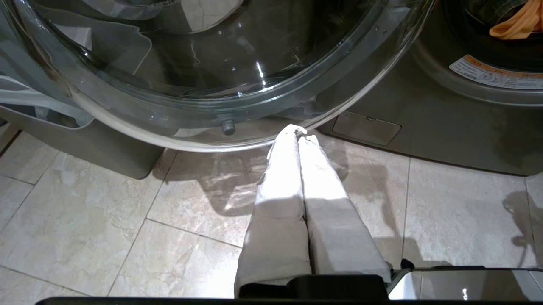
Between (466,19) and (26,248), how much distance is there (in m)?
1.133

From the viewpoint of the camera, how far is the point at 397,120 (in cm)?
71.4

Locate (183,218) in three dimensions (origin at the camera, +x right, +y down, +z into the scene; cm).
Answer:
(-24.8, 17.6, 77.3)

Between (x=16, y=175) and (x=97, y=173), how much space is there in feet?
0.800

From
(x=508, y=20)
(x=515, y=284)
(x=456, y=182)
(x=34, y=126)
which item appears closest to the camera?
(x=515, y=284)

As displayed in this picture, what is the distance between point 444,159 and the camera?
0.807 meters

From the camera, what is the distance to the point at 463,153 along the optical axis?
0.767 m

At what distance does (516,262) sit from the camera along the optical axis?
71.4 cm

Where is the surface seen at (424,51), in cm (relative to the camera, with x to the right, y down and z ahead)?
(30.0, -20.3, 54.2)

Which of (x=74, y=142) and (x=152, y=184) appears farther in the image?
(x=152, y=184)

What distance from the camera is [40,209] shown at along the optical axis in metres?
0.787

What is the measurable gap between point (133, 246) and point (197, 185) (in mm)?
230

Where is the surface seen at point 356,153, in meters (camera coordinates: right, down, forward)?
(0.258, -0.007, 0.853)

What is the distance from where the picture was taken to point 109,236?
753 mm

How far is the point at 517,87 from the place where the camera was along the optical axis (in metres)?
0.560

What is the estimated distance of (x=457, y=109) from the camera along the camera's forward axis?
2.046 feet

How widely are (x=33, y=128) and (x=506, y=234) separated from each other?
1.274 meters

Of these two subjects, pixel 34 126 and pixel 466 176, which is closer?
pixel 34 126

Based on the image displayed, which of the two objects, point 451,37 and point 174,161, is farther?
point 174,161

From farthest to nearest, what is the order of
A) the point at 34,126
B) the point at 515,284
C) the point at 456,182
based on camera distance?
the point at 456,182 > the point at 34,126 > the point at 515,284

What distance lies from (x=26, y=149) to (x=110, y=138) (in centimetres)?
44.4

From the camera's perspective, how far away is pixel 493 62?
534 mm

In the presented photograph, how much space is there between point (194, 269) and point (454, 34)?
768 mm
